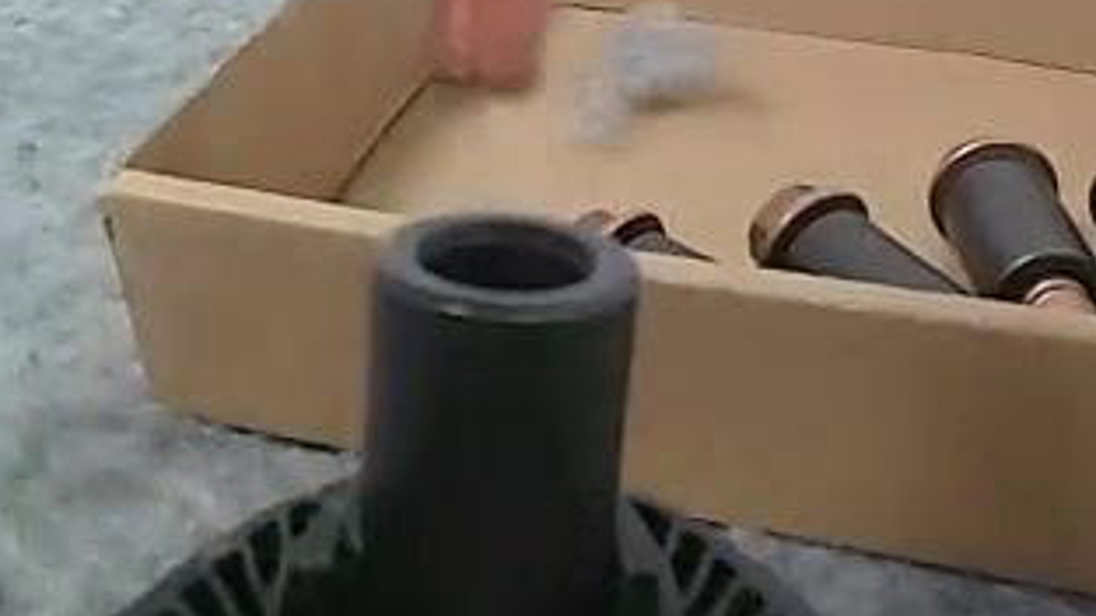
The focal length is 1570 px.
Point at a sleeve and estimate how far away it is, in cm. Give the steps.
Position in the image: (498, 484)
Endpoints: (358, 477), (616, 494)
Size in pixels = √((616 - 358)² + (494 - 477)²) = 259 px
Physical size ≈ 1.8 cm
Distance from the camera = focal length · physical size / size in pixels = 1570 · 1.8 / 259 = 10.9 cm
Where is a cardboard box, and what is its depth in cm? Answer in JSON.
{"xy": [828, 411], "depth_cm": 19.6}
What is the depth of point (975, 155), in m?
0.26
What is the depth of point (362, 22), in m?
0.29
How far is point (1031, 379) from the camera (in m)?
0.19
